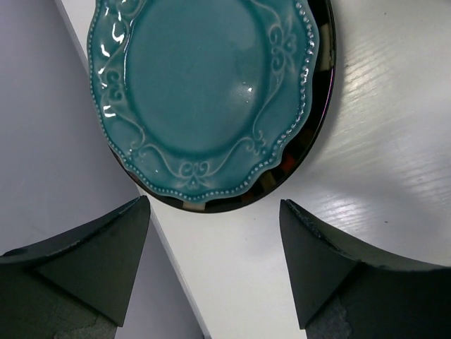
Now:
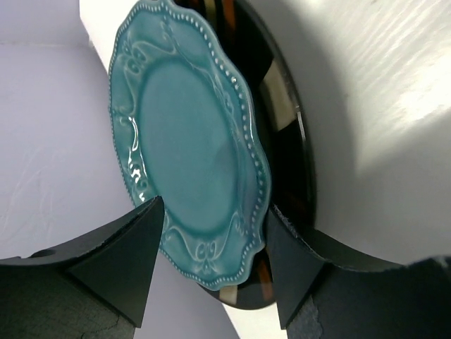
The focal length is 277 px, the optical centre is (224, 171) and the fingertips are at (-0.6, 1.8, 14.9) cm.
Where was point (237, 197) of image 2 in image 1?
[253, 123]
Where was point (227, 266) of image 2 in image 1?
[224, 181]
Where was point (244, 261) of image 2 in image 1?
[251, 176]
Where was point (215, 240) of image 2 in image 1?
[207, 161]
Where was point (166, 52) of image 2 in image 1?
out of view
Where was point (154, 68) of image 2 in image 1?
out of view
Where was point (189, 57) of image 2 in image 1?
out of view
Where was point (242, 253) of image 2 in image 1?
[252, 170]
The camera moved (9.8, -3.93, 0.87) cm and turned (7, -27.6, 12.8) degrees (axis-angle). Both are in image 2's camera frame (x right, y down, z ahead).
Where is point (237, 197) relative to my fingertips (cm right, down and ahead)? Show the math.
Match in image 1: (253, 123)
Lens distortion: small
Without the rotation = (253, 123) rotated by (-7, 27.6, -12.8) degrees = (394, 129)
Disparity in x = 394 - 237 = 157 px
Pixels from centre = 394 - 224 = 170 px
Depth = (focal length * move right - pixels from centre * move ahead) / disparity = (277 * 9.8 - 170 * 0.87) / 157 = (2714.6 - 147.9) / 157 = 2566.7 / 157 = 16.3 cm
Right of the camera = (x - centre x) * depth / focal length = (237 - 224) * 16.3 / 277 = 0.8 cm
Down from the camera = (y - centre y) * depth / focal length = (197 - 171) * 16.3 / 277 = 1.5 cm
Offset = (right, down, depth) - fingertips = (0.8, 1.5, 16.3) - (-0.6, 1.8, 14.9) = (1.4, -0.3, 1.4) cm
If I closed now, would that point be between the fingertips? maybe
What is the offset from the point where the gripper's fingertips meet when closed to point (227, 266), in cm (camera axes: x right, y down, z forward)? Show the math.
Match in image 1: (224, 181)
Lens distortion: small
Without the rotation = (224, 181) rotated by (-7, 27.6, -12.8) degrees = (376, 202)
Disparity in x = 376 - 227 = 149 px
Pixels from centre = 376 - 224 = 152 px
Depth = (focal length * move right - pixels from centre * move ahead) / disparity = (277 * 9.8 - 152 * 0.87) / 149 = (2714.6 - 132.24) / 149 = 2582.36 / 149 = 17.3 cm
Right of the camera = (x - centre x) * depth / focal length = (227 - 224) * 17.3 / 277 = 0.2 cm
Down from the camera = (y - centre y) * depth / focal length = (266 - 171) * 17.3 / 277 = 5.9 cm
Offset = (right, down, depth) - fingertips = (0.2, 5.9, 17.3) - (-0.6, 1.8, 14.9) = (0.8, 4.1, 2.4) cm
If I closed now, would that point be between the fingertips? no
